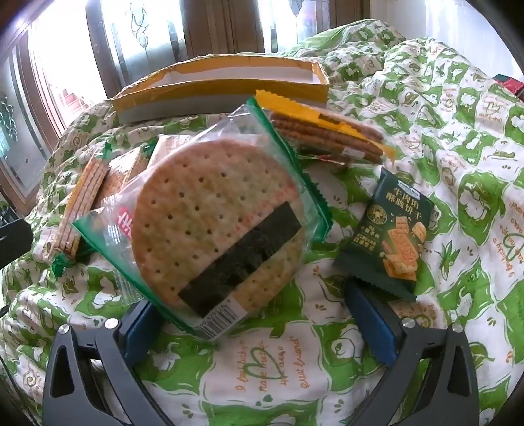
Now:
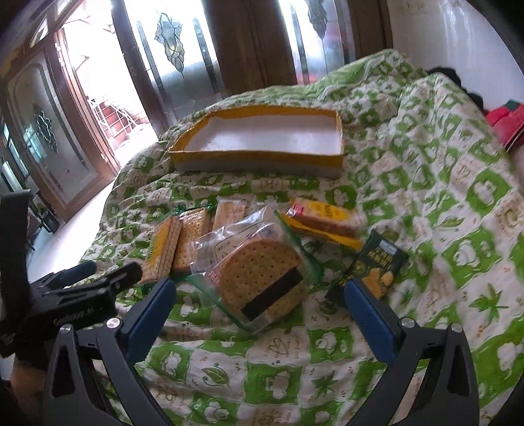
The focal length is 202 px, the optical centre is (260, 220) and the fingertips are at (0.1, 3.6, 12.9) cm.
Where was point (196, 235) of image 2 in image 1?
[123, 180]
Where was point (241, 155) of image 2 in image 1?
[196, 90]
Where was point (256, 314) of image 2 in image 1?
[212, 303]
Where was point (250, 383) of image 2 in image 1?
out of view
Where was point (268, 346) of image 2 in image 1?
[243, 366]
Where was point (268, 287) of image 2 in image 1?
[235, 242]
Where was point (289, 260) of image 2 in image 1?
[276, 188]
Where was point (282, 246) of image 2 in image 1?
[264, 158]
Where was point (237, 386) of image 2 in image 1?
out of view
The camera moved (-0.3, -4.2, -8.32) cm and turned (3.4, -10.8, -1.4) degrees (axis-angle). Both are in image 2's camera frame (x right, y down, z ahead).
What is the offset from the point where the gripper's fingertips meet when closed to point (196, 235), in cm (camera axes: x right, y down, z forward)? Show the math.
Same point in image 1: (123, 180)
Lens distortion: too large to triangulate
Depth by eye ≈ 23.0 cm
Right of the camera ≈ -7.6 cm
Down from the camera ≈ 1.8 cm
From the fingertips = (right, down, depth) - fingertips = (-7.6, 1.8, 23.0) - (0.1, 3.6, 12.9) = (-7.7, -1.8, 10.1) cm
Would closing now pinch that exact spot? no
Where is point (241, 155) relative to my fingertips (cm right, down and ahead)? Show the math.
Same point in image 1: (196, 90)
Lens distortion: too large to triangulate
Depth by eye ≈ 27.9 cm
Right of the camera ≈ -2.7 cm
Down from the camera ≈ -9.3 cm
From the fingertips = (right, down, depth) - fingertips = (-2.7, -9.3, 27.9) - (0.1, 3.6, 12.9) = (-2.8, -12.9, 15.0) cm
Would closing now pinch that exact spot? no
